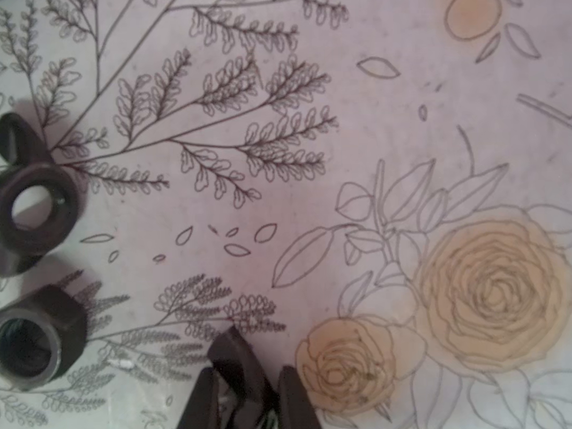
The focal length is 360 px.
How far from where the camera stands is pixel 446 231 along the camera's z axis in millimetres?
97

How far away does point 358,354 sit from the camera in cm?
10.2

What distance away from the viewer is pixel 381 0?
0.09 m

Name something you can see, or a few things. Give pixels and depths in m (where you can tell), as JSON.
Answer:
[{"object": "hex nut", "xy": [36, 338], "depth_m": 0.091}, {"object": "black wing nut", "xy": [234, 349], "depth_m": 0.098}, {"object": "loose wing nut", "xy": [25, 199]}]

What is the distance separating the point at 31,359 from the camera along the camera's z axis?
90mm

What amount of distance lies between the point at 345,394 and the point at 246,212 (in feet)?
0.18

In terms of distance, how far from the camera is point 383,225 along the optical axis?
0.10m

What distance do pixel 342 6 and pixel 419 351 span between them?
0.278 feet

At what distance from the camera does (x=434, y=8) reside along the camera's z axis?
0.283 feet

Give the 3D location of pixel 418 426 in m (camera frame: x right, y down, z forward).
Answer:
(0.035, 0.053, 0.106)

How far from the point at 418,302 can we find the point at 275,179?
0.157 ft

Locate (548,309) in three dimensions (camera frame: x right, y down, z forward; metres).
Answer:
(0.066, 0.022, 0.101)

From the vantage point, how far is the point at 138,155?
0.09m

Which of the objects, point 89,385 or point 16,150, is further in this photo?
point 89,385

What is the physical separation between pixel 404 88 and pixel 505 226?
0.04m

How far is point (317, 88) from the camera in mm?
89

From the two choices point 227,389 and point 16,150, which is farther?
point 227,389
